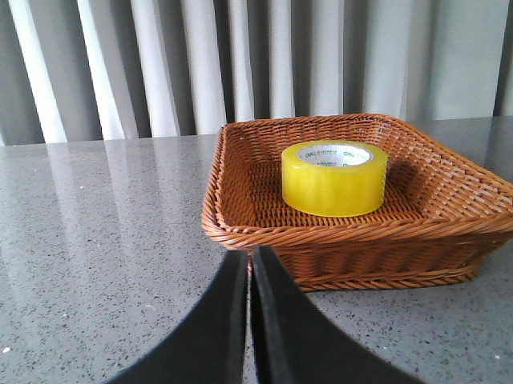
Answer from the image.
What's the spatial distance between the tape located at (332, 178) and the brown wicker basket located at (444, 234)?
A. 8cm
B. 5cm
C. 3cm
D. 13cm
Answer:
D
Between the brown wicker basket located at (444, 234) and the tape located at (332, 178), what's closest to the camera?
A. the brown wicker basket
B. the tape
Answer:
A
would the tape located at (332, 178) be more than 6cm across
A. No
B. Yes
Answer:
B
